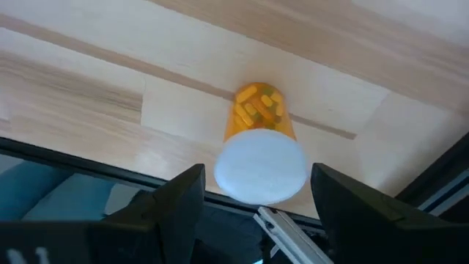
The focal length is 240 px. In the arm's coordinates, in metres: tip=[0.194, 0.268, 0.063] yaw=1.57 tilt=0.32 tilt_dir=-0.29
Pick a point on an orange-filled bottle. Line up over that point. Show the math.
Orange-filled bottle: pixel (261, 169)
Spot straight below the gripper: (259, 168)
Error right in the image ≈ 0.001 m
Error up in the image ≈ -0.001 m
Image right, in the arm's axes = (cos(yaw), sin(yaw)) = (cos(1.57), sin(1.57)) = (0.001, 1.000)
Image up, in the arm's axes = (-sin(yaw), cos(yaw)) = (-1.000, 0.001)
Move = error right × image right + error up × image up = 0.001 × (0.001, 1.000) + (-0.001) × (-1.000, 0.001) = (0.001, 0.001) m
Goal = tip + move = (0.194, 0.268) + (0.001, 0.001) = (0.195, 0.269) m
Distance to move = √(0.001² + 0.001²) = 0.001 m
Lined up to begin with (within 0.02 m)? 0.001 < 0.02, so yes
